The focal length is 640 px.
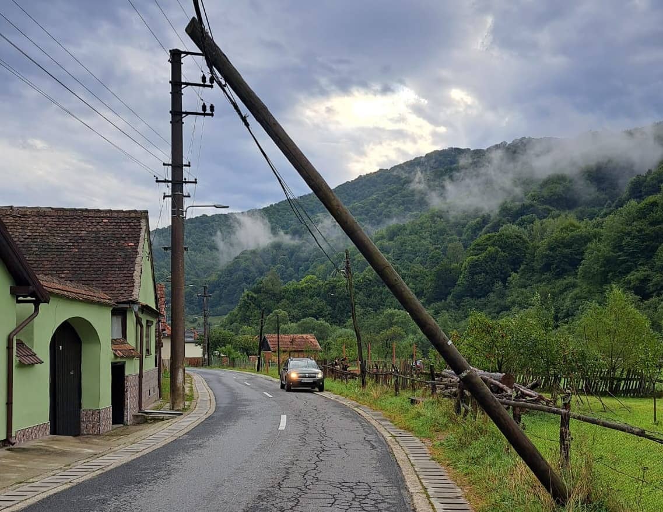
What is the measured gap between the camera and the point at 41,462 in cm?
1049

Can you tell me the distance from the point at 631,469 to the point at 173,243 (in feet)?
48.1

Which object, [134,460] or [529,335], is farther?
[529,335]

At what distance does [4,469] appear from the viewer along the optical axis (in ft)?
31.6

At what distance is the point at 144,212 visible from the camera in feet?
69.1

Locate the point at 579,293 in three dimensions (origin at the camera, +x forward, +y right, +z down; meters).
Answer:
(72.19, 28.02, 4.22)

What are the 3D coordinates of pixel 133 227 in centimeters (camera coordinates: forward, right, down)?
(2036, -630, -89)

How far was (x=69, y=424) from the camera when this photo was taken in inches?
591

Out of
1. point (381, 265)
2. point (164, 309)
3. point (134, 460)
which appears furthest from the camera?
point (164, 309)

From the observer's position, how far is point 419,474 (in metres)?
9.47

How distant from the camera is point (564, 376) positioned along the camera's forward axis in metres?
21.8

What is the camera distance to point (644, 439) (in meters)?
13.8

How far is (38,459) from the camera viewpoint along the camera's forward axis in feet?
35.2

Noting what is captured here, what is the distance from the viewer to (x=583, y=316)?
35875 mm

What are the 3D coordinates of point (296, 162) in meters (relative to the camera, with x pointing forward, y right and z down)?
(6.76, -0.37, -0.99)

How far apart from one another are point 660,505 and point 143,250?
15977 mm

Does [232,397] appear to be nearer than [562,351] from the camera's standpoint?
No

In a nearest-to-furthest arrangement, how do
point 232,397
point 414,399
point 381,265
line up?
point 381,265
point 414,399
point 232,397

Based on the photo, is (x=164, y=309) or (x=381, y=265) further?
(x=164, y=309)

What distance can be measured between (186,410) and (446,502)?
14125 millimetres

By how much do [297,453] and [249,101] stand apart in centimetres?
688

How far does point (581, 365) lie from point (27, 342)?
18696 mm

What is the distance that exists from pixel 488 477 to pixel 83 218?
1614 cm
